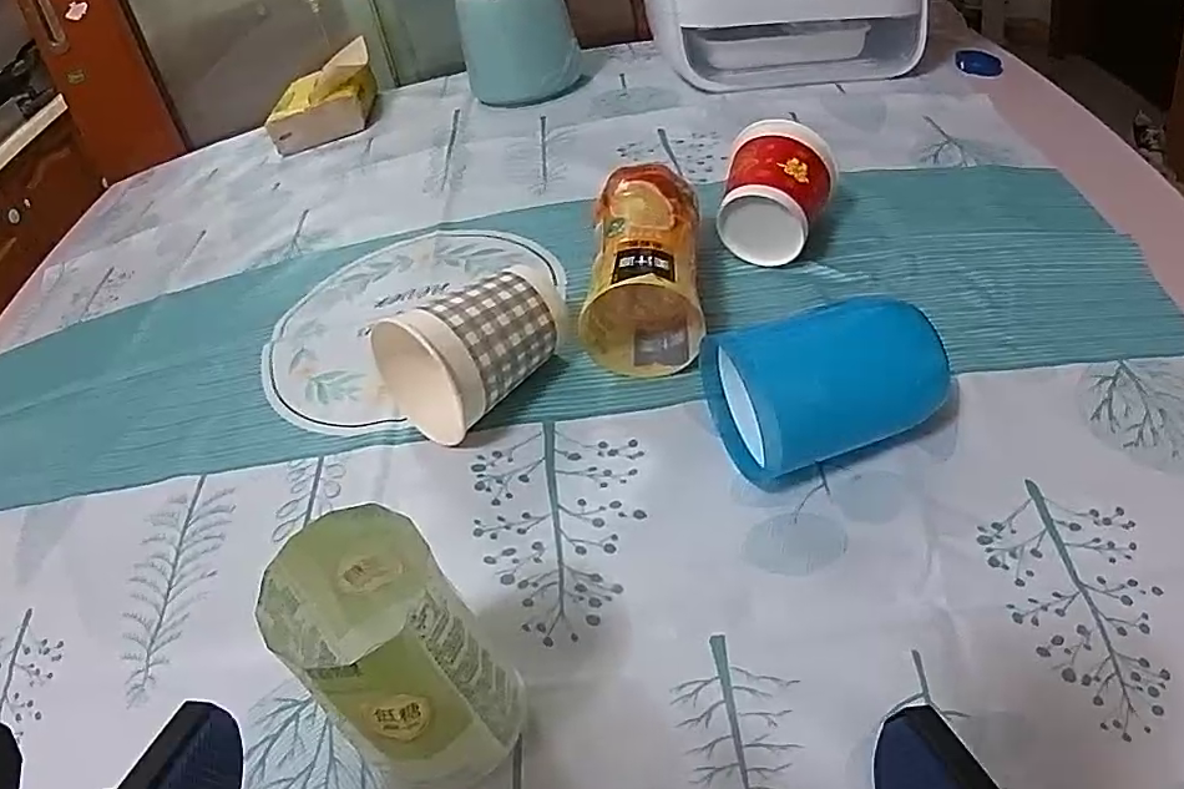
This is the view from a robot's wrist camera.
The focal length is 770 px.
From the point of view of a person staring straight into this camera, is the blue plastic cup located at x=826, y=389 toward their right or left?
left
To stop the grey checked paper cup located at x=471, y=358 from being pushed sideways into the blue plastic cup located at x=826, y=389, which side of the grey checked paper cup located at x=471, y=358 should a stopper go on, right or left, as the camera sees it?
right
